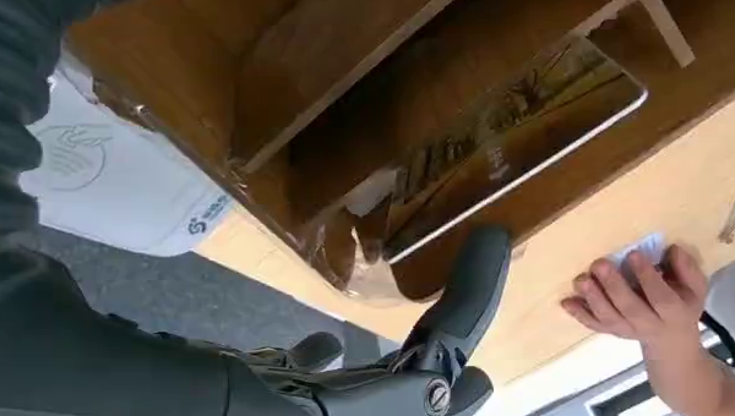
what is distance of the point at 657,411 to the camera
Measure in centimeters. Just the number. 317.4
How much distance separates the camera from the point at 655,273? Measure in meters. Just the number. 0.447
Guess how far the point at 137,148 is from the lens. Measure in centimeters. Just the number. 22.5
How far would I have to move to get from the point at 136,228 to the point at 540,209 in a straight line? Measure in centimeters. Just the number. 19.2
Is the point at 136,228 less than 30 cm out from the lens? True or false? True.
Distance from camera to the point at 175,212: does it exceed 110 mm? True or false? True.
